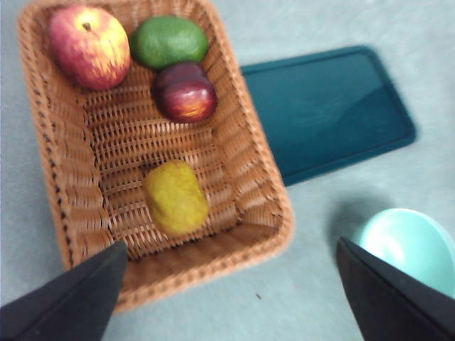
* **measured fingertip distance to the wicker basket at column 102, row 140:** 25.6 cm.
* **remaining end effector advance to the dark rectangular plate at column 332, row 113:** 32.4 cm.
* **lateral correction for the dark rectangular plate:** Right.
* **end effector lateral offset to the teal bowl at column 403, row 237:** Right 20.2 cm.
* **TCP advance needed to reach the teal bowl:** 22.9 cm.
